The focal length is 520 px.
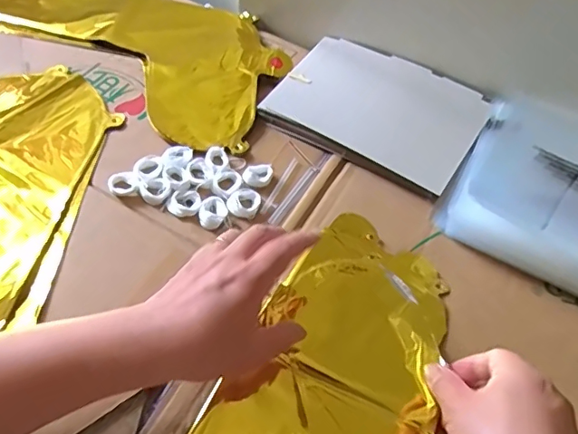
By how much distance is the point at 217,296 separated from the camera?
321mm

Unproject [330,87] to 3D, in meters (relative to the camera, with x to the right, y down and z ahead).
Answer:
(0.044, -0.143, 0.588)

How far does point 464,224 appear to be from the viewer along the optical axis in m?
0.491

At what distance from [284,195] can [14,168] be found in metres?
0.255

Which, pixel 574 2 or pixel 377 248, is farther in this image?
pixel 574 2

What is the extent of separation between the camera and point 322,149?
21.46 inches

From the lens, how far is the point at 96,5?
2.123ft

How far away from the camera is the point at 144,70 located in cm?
58.4

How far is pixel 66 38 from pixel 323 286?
44.0cm

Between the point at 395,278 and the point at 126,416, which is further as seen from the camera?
the point at 395,278

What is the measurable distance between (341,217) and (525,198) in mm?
180

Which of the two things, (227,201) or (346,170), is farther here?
(346,170)

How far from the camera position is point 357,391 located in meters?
0.385

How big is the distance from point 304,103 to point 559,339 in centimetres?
32.3

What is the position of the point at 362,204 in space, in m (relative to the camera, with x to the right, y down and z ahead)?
(0.069, -0.012, 0.509)

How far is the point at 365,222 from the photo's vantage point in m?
0.486

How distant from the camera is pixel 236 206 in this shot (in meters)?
0.473

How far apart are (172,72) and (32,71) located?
159mm

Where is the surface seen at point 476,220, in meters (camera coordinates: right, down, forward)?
(0.167, 0.004, 0.490)

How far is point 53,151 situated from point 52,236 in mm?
107

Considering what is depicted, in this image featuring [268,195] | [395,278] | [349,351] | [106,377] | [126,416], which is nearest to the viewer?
[106,377]

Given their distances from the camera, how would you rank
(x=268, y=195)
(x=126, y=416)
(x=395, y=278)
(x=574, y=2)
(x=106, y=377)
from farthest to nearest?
1. (x=574, y=2)
2. (x=268, y=195)
3. (x=395, y=278)
4. (x=126, y=416)
5. (x=106, y=377)

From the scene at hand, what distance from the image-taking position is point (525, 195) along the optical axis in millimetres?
525
